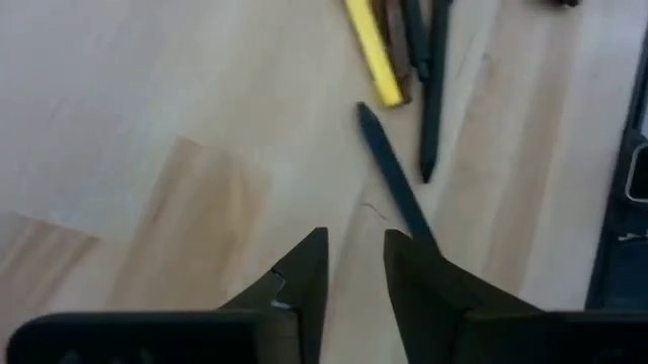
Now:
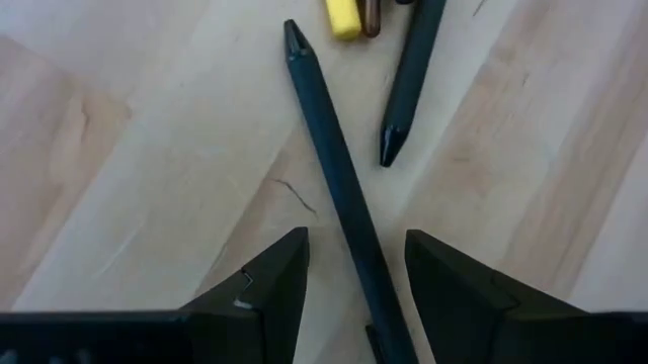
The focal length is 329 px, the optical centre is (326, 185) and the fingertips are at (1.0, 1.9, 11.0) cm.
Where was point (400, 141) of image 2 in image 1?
[432, 165]
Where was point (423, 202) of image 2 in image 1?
[446, 200]
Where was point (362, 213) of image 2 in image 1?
[417, 214]
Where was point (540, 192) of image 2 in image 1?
[507, 181]
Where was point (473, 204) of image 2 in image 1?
[473, 196]
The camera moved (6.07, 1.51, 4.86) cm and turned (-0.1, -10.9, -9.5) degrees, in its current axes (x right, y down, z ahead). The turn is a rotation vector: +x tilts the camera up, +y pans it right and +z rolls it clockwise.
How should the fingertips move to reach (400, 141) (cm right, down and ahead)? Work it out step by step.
Same point in image 1: (432, 165)
Lens distortion: small
Corrected for the turn = (432, 165) rotated by (0.1, 10.9, 9.5) degrees = (508, 187)
Parallax in x = 508 - 400 = 108 px
Pixels from centre = 508 - 326 = 182 px
Depth = (focal length * move right - pixels from centre * move ahead) / parallax = (329 * 6.07 - 182 * 4.86) / 108 = (1997.03 - 884.52) / 108 = 1112.51 / 108 = 10.3 cm
Right of the camera = (x - centre x) * depth / focal length = (400 - 326) * 10.3 / 329 = 2.3 cm
Down from the camera = (y - centre y) * depth / focal length = (141 - 185) * 10.3 / 329 = -1.4 cm
From the fingertips = (right, down, depth) - fingertips = (2.3, -1.4, 10.3) - (1.0, 1.9, 11.0) = (1.3, -3.3, -0.7) cm
Would the fingertips close on that exact spot? no
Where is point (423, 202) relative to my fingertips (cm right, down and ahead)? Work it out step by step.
Same point in image 1: (446, 200)
Lens distortion: small
Corrected for the turn = (446, 200) rotated by (0.1, 10.9, 9.5) degrees = (518, 228)
Parallax in x = 518 - 423 = 95 px
Pixels from centre = 518 - 326 = 192 px
Depth = (focal length * move right - pixels from centre * move ahead) / parallax = (329 * 6.07 - 192 * 4.86) / 95 = (1997.03 - 933.12) / 95 = 1063.91 / 95 = 11.2 cm
Right of the camera = (x - centre x) * depth / focal length = (423 - 326) * 11.2 / 329 = 3.3 cm
Down from the camera = (y - centre y) * depth / focal length = (202 - 185) * 11.2 / 329 = 0.6 cm
From the fingertips = (right, down, depth) - fingertips = (3.3, 0.6, 11.2) - (1.0, 1.9, 11.0) = (2.3, -1.3, 0.2) cm
Would the fingertips close on that exact spot? maybe
